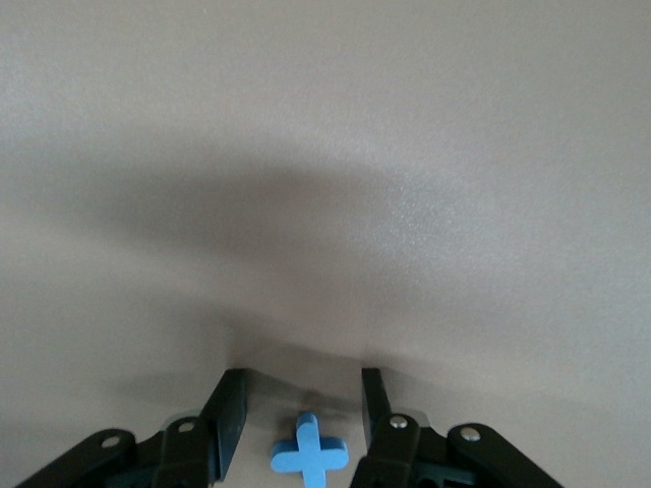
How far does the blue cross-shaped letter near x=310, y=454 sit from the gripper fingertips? 0.026 meters in a straight line.
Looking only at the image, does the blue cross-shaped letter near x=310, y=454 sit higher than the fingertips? No.
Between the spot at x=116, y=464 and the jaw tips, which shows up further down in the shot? The spot at x=116, y=464 is further down in the shot.
